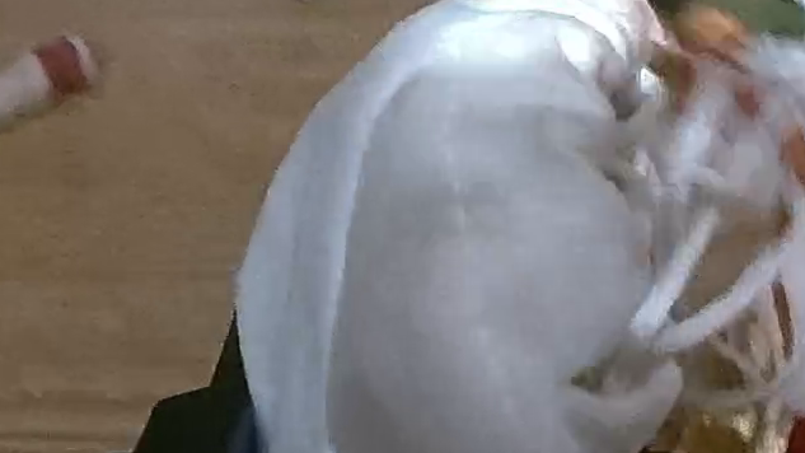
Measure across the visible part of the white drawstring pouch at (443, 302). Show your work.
Real size ≈ 5.0 cm
Edges: (237, 309), (650, 296)
Size in the image = √((650 − 237)² + (309 − 296)²) = 413 px
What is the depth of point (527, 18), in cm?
9.7
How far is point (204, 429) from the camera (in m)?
0.086
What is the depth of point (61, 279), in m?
0.173
